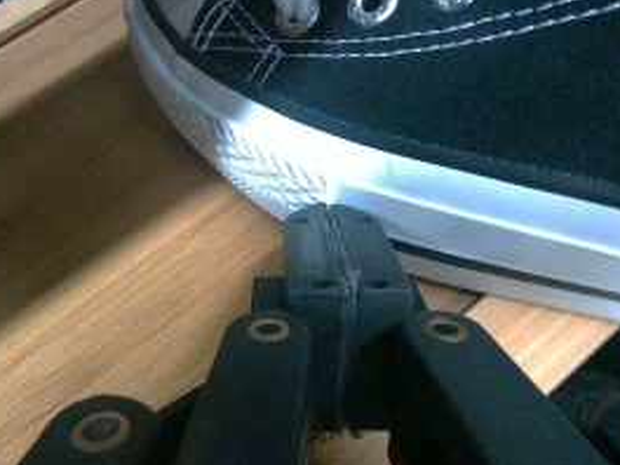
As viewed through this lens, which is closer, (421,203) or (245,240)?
(421,203)

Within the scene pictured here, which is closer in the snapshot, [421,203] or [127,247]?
[421,203]

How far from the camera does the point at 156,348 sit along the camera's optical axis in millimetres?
114

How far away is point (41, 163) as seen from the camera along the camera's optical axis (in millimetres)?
150

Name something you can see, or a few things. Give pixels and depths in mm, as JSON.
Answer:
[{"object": "shelf board", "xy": [17, 268], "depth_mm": 132}]

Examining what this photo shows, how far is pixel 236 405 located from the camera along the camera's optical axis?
0.190 ft

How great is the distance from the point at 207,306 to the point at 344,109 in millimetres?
55

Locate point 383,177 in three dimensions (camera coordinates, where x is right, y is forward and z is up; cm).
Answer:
(1.4, 9.6, 1.0)

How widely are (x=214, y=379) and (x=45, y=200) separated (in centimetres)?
10.7

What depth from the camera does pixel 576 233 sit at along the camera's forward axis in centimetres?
9.1

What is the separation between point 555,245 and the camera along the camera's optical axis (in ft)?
0.300

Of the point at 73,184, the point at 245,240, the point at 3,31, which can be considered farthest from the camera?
the point at 3,31

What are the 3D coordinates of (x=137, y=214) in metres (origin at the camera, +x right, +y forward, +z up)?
(-0.046, 0.135, 0.005)

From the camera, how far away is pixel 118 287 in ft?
0.407

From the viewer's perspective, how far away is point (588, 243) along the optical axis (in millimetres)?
90

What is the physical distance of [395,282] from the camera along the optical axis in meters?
0.078

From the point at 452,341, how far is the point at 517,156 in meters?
0.053

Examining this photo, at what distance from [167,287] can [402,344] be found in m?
0.069
